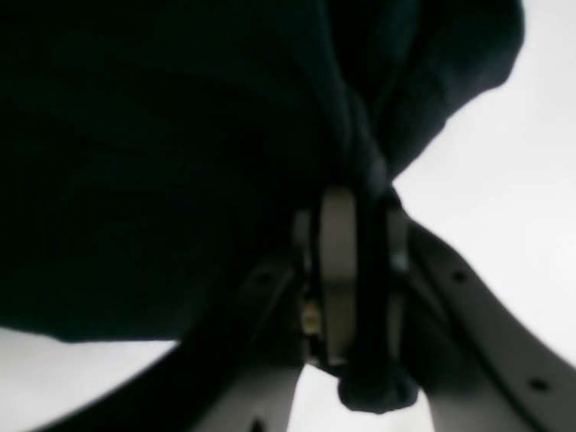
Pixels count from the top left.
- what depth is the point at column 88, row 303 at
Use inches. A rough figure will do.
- 6 inches
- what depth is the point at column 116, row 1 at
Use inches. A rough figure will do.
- 5 inches
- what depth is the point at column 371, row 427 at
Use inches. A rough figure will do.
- 5 inches
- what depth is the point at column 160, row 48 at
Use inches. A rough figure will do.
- 5 inches
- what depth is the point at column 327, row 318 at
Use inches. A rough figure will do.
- 4 inches
